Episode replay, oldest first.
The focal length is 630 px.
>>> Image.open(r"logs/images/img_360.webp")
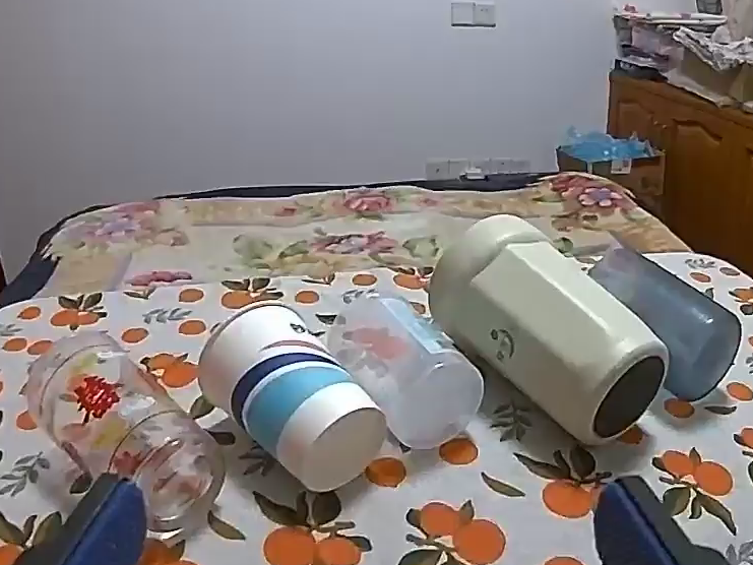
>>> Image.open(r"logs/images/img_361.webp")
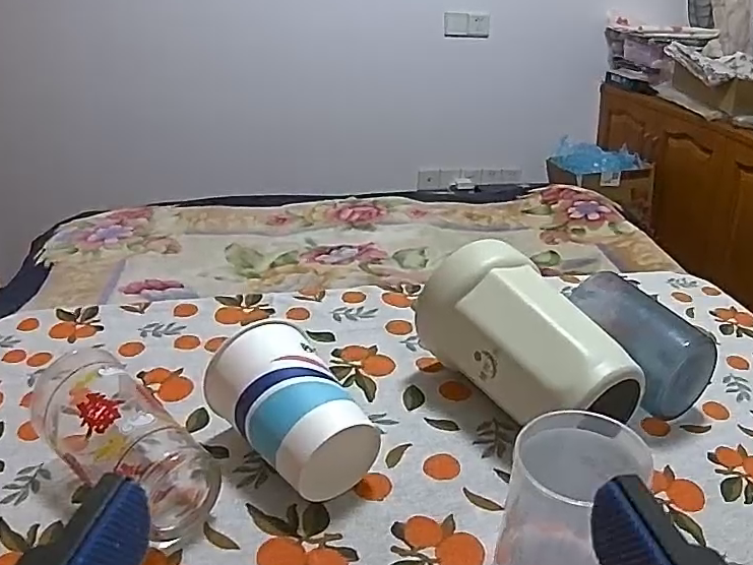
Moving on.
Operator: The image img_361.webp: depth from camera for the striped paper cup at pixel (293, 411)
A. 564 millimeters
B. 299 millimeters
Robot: B. 299 millimeters
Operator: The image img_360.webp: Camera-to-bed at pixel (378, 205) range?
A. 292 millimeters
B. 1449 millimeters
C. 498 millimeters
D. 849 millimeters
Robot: B. 1449 millimeters
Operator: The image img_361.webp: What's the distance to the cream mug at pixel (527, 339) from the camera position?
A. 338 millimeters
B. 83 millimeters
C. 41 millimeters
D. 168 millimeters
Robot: A. 338 millimeters
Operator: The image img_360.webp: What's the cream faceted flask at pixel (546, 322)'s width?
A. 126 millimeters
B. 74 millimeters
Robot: B. 74 millimeters
